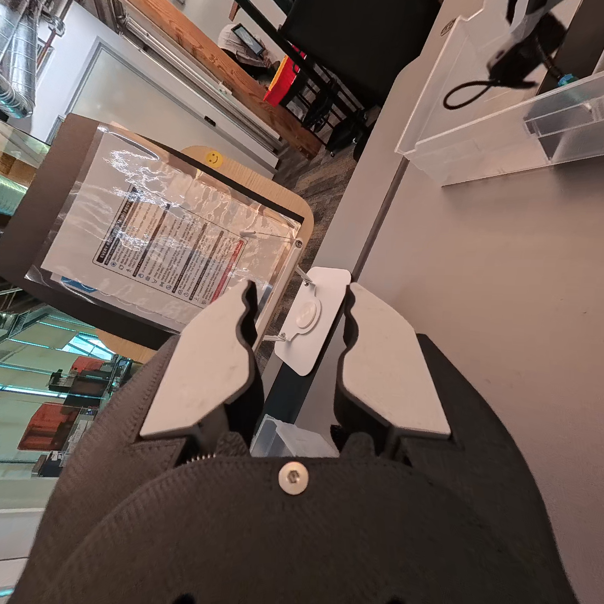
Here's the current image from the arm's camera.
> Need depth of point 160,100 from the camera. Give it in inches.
Maybe 127.8 in.
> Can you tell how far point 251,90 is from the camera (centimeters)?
Estimated at 246.0 cm.
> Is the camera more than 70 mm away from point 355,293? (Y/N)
Y
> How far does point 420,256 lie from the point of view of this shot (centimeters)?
I'd say 37.9 cm.
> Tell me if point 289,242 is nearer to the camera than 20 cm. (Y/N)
N
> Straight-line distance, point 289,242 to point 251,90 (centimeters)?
287.8 cm
